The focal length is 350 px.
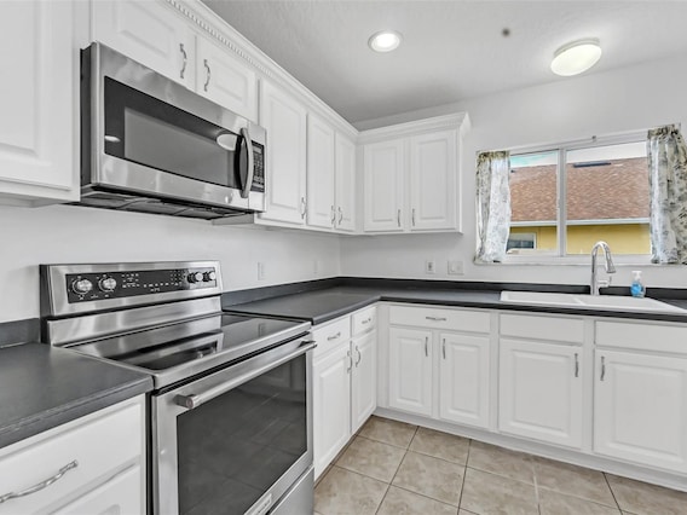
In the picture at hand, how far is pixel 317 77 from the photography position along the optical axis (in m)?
2.43

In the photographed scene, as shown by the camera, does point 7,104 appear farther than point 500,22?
No

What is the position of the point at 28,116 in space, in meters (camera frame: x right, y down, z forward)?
(-0.85, -0.38, 0.90)

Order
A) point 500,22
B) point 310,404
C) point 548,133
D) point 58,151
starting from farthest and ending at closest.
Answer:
1. point 548,133
2. point 500,22
3. point 310,404
4. point 58,151

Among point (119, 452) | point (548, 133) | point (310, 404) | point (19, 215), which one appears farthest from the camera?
point (548, 133)

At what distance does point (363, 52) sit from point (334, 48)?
0.18 m

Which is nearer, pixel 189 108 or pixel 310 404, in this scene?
pixel 189 108

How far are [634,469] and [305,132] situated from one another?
2607 mm

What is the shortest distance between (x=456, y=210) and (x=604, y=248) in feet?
3.04

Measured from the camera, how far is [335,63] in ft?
7.36

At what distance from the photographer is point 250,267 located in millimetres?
2157

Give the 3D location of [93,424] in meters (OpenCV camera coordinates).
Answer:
(-0.56, 0.38, 0.76)

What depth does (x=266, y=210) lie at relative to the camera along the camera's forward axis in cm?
177

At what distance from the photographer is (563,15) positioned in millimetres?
1848

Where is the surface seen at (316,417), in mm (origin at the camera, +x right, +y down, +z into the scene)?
(-136, 783, 1705)

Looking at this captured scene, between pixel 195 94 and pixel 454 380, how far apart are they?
2.11 m

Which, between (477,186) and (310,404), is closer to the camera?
(310,404)

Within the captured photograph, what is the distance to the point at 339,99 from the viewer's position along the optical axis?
9.11ft

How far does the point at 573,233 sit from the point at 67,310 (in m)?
3.03

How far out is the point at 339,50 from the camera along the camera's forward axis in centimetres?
209

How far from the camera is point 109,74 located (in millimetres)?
1041

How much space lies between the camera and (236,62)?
1612mm

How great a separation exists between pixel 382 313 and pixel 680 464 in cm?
166
